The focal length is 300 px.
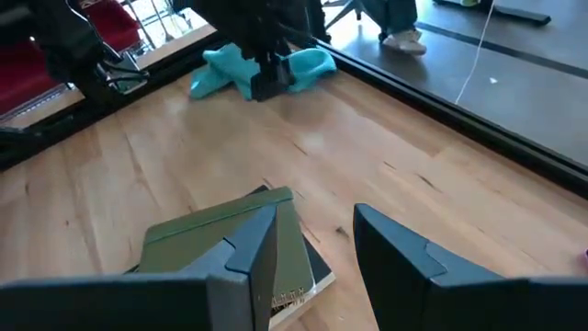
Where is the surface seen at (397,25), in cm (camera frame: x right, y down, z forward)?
(64.7, -88.0, 185.4)

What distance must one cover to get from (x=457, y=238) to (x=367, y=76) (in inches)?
11.13

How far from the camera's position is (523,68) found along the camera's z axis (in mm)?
1584

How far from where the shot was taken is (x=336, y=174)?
1.229 ft

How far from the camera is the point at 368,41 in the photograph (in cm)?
205.6

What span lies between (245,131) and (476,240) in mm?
331

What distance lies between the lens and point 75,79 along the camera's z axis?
51.6cm

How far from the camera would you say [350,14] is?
2295 millimetres

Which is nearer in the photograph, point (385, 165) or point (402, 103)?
point (385, 165)

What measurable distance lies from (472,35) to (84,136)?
2.151 m

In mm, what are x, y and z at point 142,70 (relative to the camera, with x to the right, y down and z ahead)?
(-318, -200, 621)

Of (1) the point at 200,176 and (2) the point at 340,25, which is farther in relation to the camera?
(2) the point at 340,25

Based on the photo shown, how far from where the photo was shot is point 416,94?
412mm

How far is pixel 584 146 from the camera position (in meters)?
1.220

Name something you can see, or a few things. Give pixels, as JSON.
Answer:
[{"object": "olive-green pouch", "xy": [216, 233]}]

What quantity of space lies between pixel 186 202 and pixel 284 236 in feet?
0.540

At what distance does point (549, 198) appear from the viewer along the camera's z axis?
30.1 centimetres

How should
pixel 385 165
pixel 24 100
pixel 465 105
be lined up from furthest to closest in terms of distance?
pixel 24 100 > pixel 465 105 > pixel 385 165
